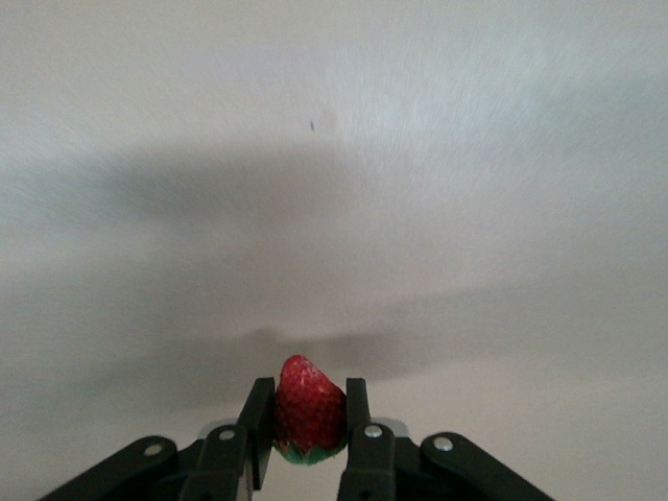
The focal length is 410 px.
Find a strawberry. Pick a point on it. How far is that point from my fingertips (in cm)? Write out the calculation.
Where the fingertips would meet: at (310, 399), depth ≈ 16.4 cm
Strawberry: at (309, 411), depth ≈ 14.1 cm
Forward = object depth - fingertip depth = 14.1 - 16.4 = -2.3 cm
Right of the fingertips ≈ 0.1 cm
Down from the fingertips ≈ -0.4 cm
Total distance = sqrt(forward^2 + right^2 + down^2) = sqrt((-2.3)^2 + 0.1^2 + (-0.4)^2) = 2.3 cm
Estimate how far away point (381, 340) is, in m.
0.197
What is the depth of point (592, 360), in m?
0.205
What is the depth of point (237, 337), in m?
0.193
